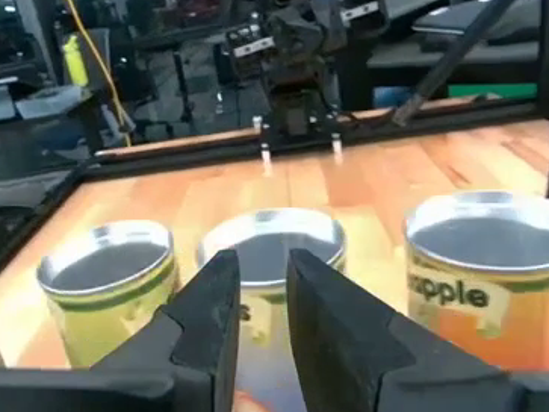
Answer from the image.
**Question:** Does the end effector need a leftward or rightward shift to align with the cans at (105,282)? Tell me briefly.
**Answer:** Left.

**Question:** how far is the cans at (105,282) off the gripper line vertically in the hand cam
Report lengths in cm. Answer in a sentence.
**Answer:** You need 7.1 cm down.

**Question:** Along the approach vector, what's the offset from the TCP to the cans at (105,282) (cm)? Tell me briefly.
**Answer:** Something like 10.9 cm.

